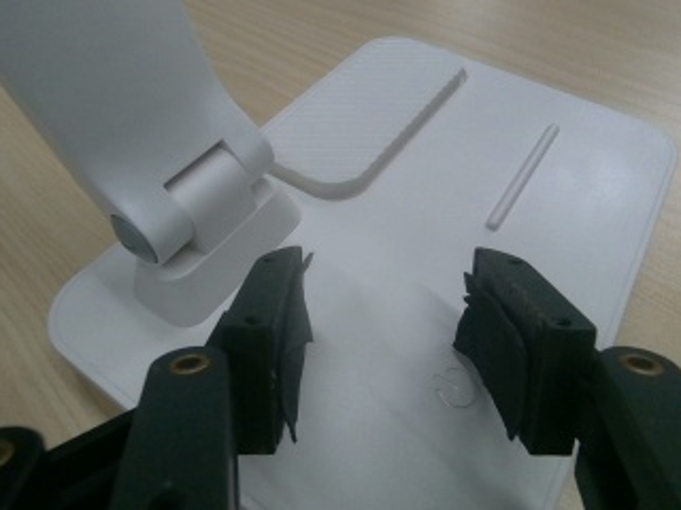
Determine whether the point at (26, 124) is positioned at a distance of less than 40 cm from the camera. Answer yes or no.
yes

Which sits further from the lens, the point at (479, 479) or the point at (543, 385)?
the point at (479, 479)

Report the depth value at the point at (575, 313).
approx. 7 cm

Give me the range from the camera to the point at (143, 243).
approx. 10 cm

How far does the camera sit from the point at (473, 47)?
approx. 22 cm

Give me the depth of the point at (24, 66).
approx. 8 cm

